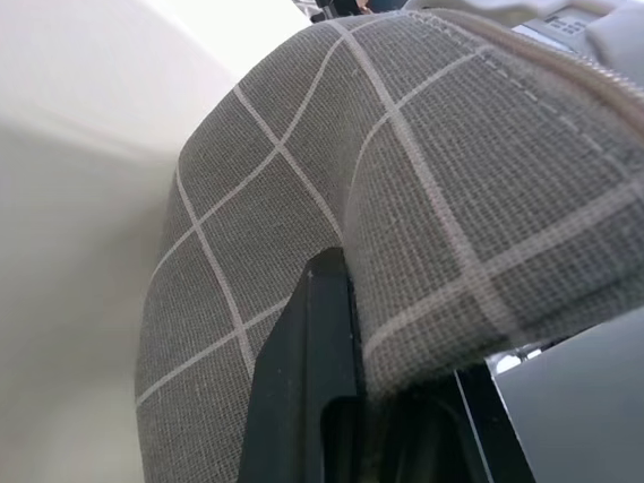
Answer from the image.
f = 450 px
Q1. which one is more distant the surface at x=352, y=63 or the surface at x=474, y=210
(A) the surface at x=352, y=63 (B) the surface at x=474, y=210
A1. (A)

Q2. What is the depth separation between the surface at x=449, y=144 and the surface at x=191, y=268, the farther of the two?
(A) 0.05 m (B) 0.10 m
A2. (A)

Q3. Camera-to-surface at x=301, y=132 range?
(A) 0.30 m (B) 0.11 m (C) 0.49 m (D) 0.18 m
A3. (B)

Q4. Compute the depth of the surface at x=153, y=460 in camera coordinates.
(A) 0.06 m (B) 0.09 m (C) 0.14 m (D) 0.04 m
A4. (B)

Q5. From the camera, how far is the surface at x=166, y=363?
(A) 0.05 m (B) 0.02 m (C) 0.11 m
A5. (C)

Q6. What distance separates the surface at x=301, y=132 from the surface at x=191, y=268?
(A) 0.19 m (B) 0.05 m (C) 0.09 m (D) 0.38 m
A6. (B)

